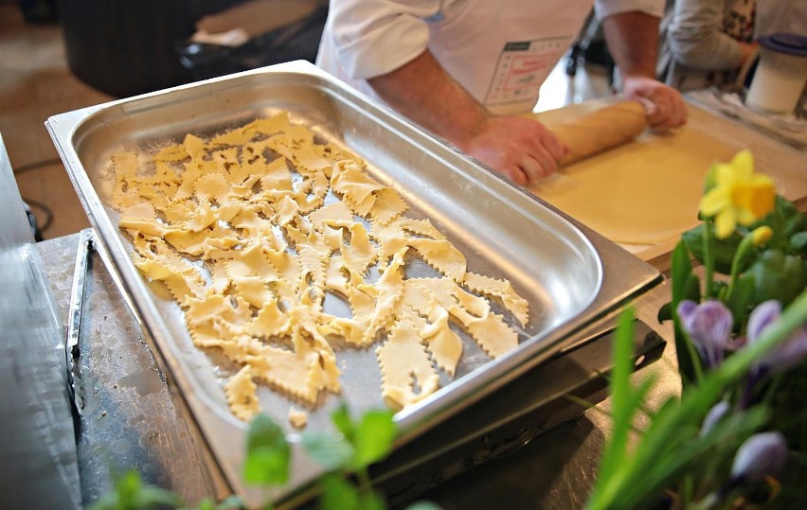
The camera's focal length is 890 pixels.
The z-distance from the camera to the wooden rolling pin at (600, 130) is 1.73 meters.
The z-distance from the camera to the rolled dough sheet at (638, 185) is 1.69 meters.
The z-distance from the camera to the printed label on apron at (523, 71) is 1.81 meters.
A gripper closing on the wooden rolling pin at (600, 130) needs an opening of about 0.08 meters.
